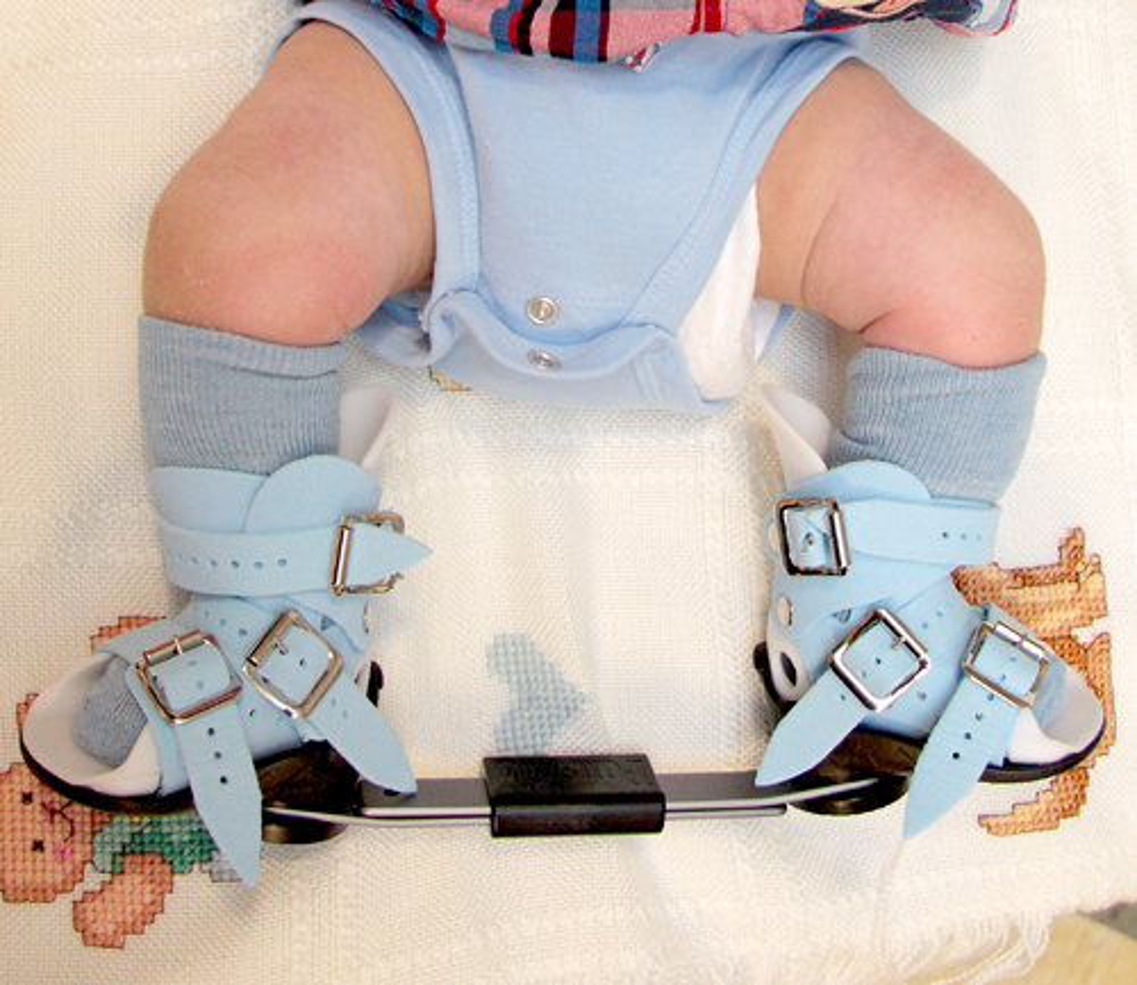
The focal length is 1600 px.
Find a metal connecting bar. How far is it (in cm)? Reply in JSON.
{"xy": [569, 797], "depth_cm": 39.6}
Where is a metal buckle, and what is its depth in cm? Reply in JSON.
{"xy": [278, 647], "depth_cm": 37.5}
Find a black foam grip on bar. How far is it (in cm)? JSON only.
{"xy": [574, 795], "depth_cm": 39.7}
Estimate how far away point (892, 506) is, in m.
0.383
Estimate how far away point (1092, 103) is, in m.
0.461
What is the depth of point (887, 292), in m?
0.390
